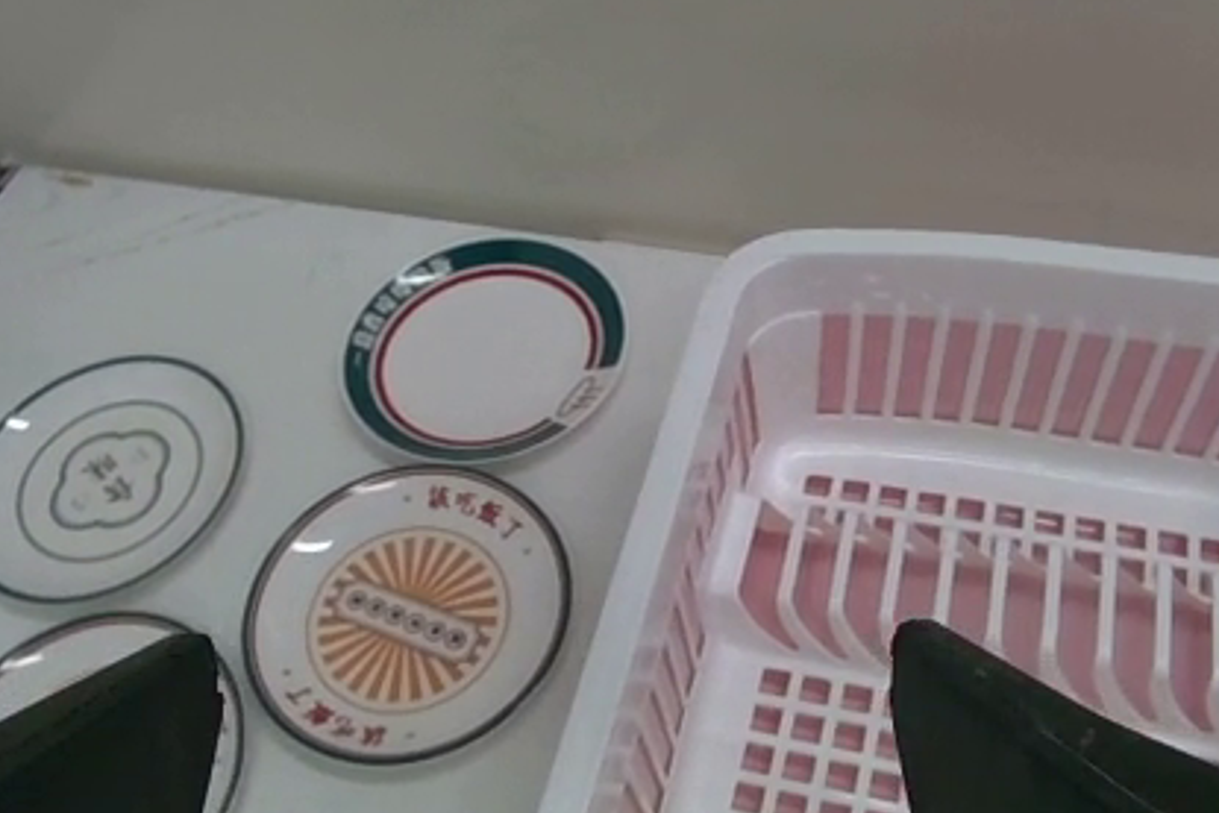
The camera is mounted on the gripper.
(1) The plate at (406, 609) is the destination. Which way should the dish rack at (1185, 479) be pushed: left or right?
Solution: left
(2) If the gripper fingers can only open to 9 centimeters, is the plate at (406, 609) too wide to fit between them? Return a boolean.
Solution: true
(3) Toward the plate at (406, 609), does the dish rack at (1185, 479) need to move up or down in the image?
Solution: down
